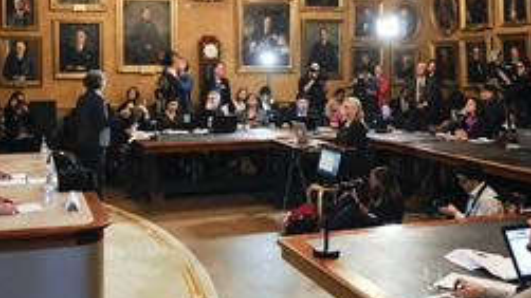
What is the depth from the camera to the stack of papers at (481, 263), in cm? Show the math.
Opposite edges: (444, 255), (517, 275)
Physical size across the view ≈ 38.6 cm
Size in pixels = √((517 − 444)² + (275 − 255)²) = 76 px
Focal length ≈ 660 px
Distance from the camera = focal length × physical size / size in pixels = 660 × 38.6 / 76 = 335.2 cm
